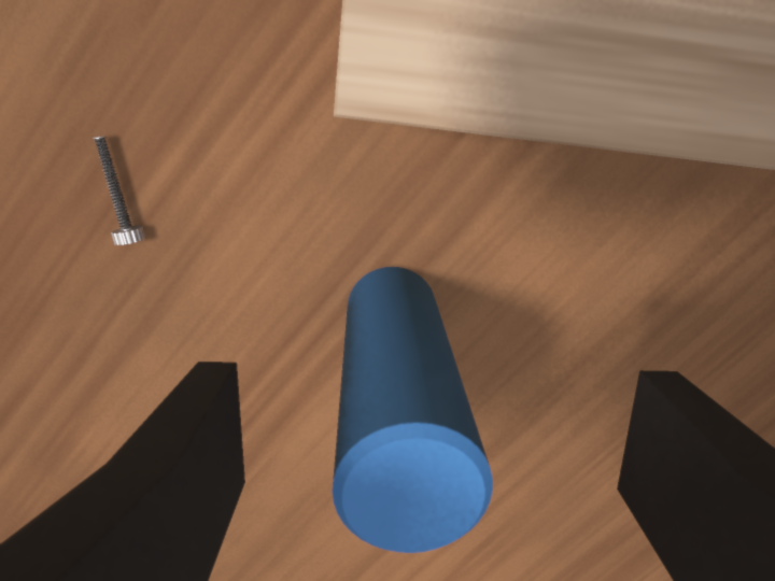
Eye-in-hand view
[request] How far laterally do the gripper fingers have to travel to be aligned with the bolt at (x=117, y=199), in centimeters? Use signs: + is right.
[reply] -7.2
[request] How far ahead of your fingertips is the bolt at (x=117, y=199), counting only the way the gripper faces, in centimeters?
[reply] 4.8
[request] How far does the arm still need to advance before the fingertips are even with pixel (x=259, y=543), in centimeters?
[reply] 5.8
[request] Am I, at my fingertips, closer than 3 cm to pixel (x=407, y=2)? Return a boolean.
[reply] False
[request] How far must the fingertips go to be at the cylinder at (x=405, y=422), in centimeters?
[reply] 1.9
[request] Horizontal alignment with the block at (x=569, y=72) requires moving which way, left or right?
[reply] right
